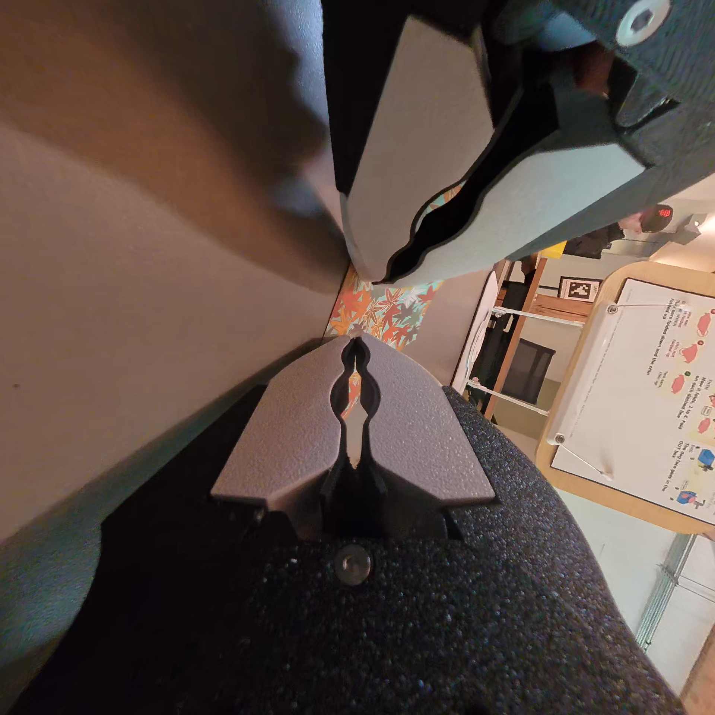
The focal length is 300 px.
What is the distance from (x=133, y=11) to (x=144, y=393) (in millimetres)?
74

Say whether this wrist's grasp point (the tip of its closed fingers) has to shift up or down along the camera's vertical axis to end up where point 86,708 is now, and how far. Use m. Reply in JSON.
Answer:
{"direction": "down", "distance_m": 0.051}

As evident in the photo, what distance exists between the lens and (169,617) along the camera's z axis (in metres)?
0.044

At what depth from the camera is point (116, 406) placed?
0.229 ft

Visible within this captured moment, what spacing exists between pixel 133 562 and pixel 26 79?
7.9 cm

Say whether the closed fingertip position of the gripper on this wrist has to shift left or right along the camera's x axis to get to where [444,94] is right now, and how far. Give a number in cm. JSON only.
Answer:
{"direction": "right", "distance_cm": 1.9}

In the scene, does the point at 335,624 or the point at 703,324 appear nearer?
the point at 335,624

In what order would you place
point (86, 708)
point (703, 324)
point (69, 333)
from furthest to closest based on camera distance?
point (703, 324)
point (69, 333)
point (86, 708)

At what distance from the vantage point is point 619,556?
361.0cm

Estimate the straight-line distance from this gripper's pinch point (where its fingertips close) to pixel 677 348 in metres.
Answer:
0.495

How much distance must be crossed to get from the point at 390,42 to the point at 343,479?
177mm

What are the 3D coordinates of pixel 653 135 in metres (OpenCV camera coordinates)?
(0.062, -0.046, 0.062)

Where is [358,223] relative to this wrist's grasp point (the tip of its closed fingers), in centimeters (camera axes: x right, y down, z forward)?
(0.2, -3.4, -5.0)

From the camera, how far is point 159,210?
6.5 cm

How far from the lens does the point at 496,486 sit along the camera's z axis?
0.067 metres

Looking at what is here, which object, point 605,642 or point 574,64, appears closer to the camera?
point 605,642

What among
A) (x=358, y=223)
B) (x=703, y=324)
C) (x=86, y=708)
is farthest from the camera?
(x=703, y=324)

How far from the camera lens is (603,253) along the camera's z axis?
151.65 inches

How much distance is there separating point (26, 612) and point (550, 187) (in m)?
0.158

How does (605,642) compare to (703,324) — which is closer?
(605,642)

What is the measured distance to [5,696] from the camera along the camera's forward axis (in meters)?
0.068

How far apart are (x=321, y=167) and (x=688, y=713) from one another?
5.516 metres

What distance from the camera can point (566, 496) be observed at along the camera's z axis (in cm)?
390.8

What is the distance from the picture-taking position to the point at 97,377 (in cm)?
6.5

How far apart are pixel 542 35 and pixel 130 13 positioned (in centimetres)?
7.9

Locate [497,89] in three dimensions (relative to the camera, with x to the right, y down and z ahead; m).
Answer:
(0.029, -0.055, 0.062)

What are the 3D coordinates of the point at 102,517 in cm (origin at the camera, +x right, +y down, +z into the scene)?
(-6.4, 4.0, 7.5)
